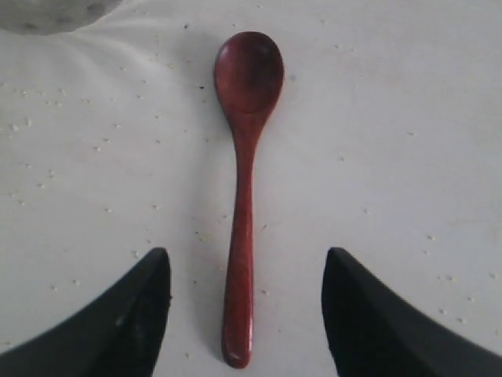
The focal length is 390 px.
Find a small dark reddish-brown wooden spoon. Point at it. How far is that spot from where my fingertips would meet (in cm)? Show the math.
Where the fingertips would meet: at (247, 274), depth ≈ 12.0 cm
Small dark reddish-brown wooden spoon: at (248, 67), depth ≈ 23.1 cm
Ahead = object depth − fingertip depth = 23.1 − 12.0 = 11.1 cm
Right of the fingertips ≈ 0.0 cm
Down from the fingertips ≈ -9.4 cm
Straight-line distance = √(ahead² + right² + down²) = √(11.1² + 0.0² + (-9.4)²) = 14.5 cm
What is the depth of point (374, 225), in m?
0.21
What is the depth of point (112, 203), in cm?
21.7
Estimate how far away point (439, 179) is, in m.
0.22
